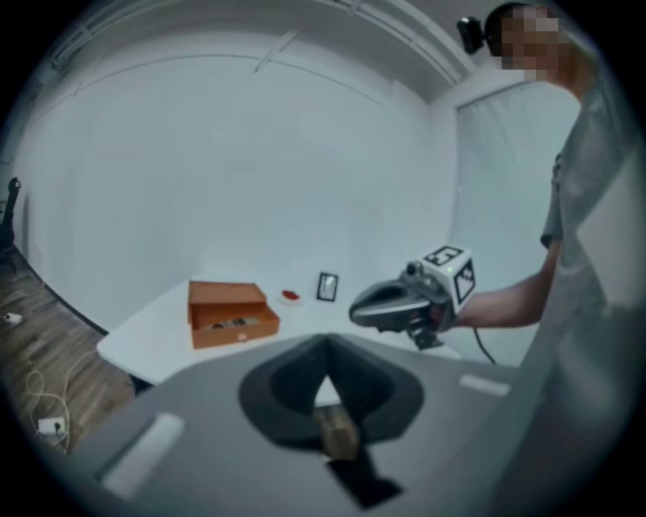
1. I want to know how far the surface at 255,184 is from the container at pixel 230,312. Measure in cm.
59.8 centimetres.
2. Tell me whether the surface at 263,257 is closer to the camera than the container at pixel 230,312.
Nope.
3. checking depth order, the surface at 275,144 or the surface at 425,244 nearer the camera?
The surface at 275,144.
4. What is the true 3D distance from the surface at 434,170 to the surface at 293,240? Measure in cm.
108.2 centimetres.
5. What is the direct line distance between the surface at 275,144 and the surface at 209,171? Measure in cm.
36.2 centimetres.
6. What's the as-the-crow-flies distance from the surface at 425,244 to the surface at 263,257? Measure in cm.
95.6 centimetres.
7. Which lies at the greater depth: the surface at 255,184 or the surface at 434,170?
The surface at 434,170.
8. Judge whether the surface at 209,171 lies more than 110 centimetres away from the camera.
Nope.
